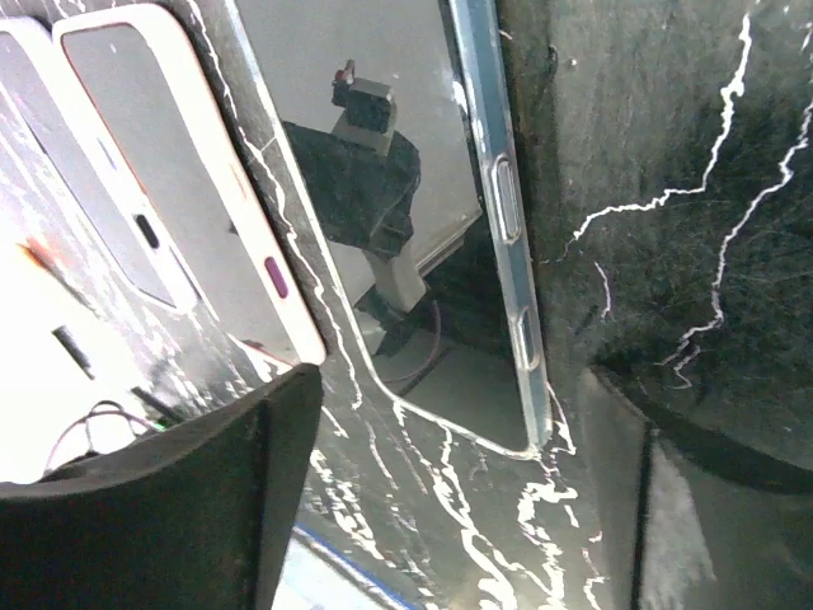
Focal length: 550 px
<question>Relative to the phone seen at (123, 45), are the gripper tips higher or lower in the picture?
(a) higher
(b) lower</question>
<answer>b</answer>
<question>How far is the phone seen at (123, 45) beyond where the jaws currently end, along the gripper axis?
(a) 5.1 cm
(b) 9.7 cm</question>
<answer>b</answer>
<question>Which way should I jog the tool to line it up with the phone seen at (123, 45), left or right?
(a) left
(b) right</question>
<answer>a</answer>
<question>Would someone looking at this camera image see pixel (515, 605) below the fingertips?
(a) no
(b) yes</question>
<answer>b</answer>
